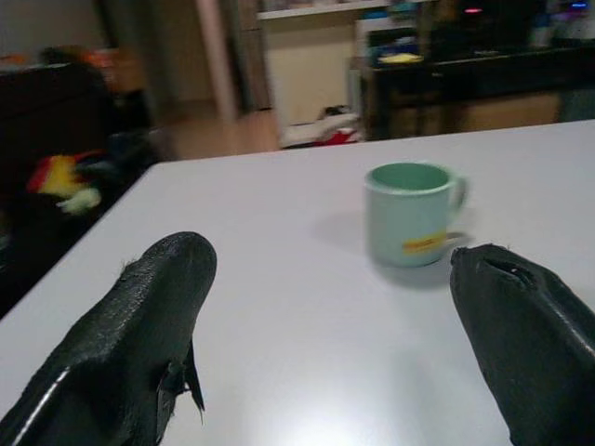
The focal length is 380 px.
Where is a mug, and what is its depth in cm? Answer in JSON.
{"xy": [409, 213], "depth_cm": 31.8}
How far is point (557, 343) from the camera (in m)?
0.06
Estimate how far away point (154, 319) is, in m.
0.07
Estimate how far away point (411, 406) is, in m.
0.23
